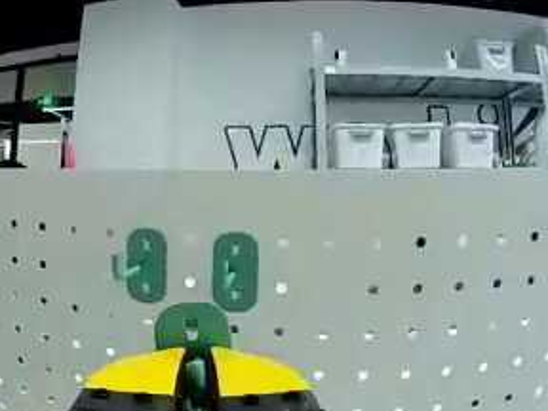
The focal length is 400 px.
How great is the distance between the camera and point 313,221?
0.216 m

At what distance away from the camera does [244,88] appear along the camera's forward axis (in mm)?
2739

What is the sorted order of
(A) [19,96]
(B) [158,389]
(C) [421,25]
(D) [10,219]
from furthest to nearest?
(A) [19,96] > (C) [421,25] > (D) [10,219] > (B) [158,389]

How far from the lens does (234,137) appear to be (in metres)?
2.738

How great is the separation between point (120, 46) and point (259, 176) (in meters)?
2.934

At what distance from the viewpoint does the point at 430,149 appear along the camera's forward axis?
214.0 centimetres

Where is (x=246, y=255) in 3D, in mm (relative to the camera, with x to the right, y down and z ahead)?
(-15, 28, 219)

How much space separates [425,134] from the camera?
2132 millimetres

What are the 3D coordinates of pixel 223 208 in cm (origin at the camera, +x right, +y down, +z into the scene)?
(-2.8, 0.2, 22.0)

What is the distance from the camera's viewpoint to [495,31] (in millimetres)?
2633

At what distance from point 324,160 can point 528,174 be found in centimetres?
191.2

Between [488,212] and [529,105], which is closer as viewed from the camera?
[488,212]

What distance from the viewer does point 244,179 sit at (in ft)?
0.716

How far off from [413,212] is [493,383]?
126mm

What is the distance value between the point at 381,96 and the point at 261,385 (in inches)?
109.06

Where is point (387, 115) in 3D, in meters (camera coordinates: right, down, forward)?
(0.819, -0.613, 2.731)

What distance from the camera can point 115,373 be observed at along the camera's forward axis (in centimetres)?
8.5

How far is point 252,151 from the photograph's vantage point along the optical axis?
9.020ft

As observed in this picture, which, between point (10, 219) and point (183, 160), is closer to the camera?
point (10, 219)

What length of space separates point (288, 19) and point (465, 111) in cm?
149.6

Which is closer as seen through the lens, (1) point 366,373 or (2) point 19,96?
(1) point 366,373

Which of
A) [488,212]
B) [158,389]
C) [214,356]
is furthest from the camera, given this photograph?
[488,212]

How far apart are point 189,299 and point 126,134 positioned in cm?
269.1
